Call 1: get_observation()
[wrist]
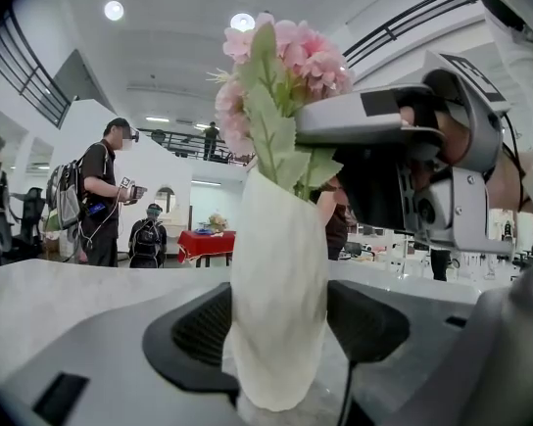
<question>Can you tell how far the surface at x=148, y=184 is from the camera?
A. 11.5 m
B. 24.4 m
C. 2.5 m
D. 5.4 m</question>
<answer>C</answer>
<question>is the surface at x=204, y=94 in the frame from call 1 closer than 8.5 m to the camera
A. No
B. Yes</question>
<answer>B</answer>
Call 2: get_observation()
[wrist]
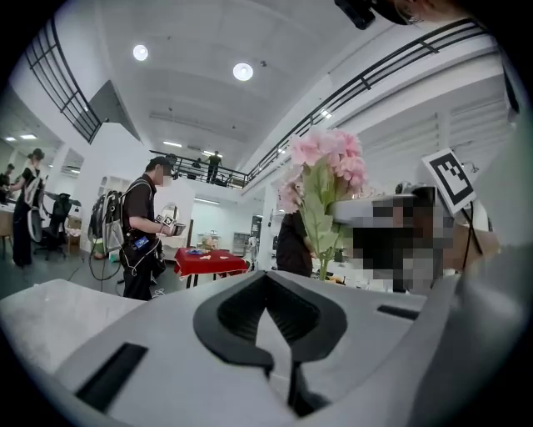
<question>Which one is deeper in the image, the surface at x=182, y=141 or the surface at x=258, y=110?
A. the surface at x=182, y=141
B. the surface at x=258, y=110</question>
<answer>A</answer>
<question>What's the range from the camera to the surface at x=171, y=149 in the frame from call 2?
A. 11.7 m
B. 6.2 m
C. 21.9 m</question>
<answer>B</answer>
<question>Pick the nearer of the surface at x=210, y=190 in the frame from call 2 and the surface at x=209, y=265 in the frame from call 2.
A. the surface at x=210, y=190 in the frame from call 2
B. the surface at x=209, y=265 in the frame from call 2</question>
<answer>B</answer>
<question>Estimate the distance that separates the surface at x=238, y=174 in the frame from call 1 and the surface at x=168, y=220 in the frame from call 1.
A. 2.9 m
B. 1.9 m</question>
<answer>A</answer>
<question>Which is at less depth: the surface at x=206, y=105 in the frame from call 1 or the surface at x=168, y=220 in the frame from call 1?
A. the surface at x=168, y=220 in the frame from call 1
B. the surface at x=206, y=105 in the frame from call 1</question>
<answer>A</answer>
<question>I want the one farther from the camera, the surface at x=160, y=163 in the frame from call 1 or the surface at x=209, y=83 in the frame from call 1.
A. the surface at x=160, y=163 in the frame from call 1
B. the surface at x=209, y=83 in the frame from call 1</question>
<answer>B</answer>
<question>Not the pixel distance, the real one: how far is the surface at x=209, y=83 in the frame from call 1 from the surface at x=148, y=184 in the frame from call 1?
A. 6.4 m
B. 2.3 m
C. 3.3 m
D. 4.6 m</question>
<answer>D</answer>
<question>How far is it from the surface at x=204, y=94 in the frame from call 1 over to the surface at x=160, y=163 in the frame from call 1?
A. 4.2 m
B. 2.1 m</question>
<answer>A</answer>
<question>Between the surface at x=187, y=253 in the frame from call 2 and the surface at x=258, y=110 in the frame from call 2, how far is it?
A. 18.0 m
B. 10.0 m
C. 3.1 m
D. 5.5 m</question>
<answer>D</answer>
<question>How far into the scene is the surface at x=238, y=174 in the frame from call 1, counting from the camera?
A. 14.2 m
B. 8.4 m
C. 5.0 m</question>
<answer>C</answer>
